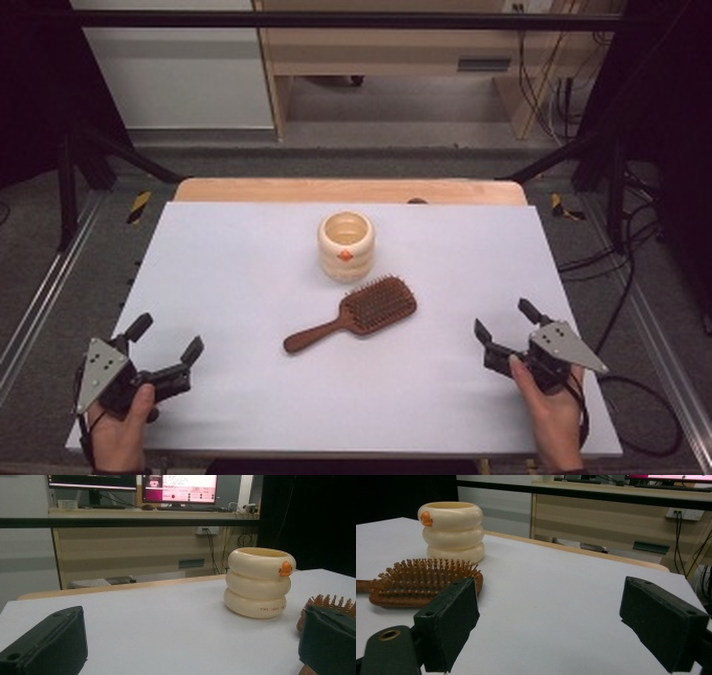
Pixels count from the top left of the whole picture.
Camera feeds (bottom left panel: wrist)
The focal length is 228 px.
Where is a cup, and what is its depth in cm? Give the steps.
Pixel: (259, 582)
Opposite edges: (227, 579), (290, 587)
Apparent size = √((290 - 227)² + (587 - 579)²) = 64 px
Actual size ≈ 9.7 cm
Distance from the camera = focal length × actual size / apparent size = 228 × 9.7 / 64 = 34.6 cm
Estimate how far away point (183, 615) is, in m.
0.369
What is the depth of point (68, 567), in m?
1.385
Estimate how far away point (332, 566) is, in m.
0.980
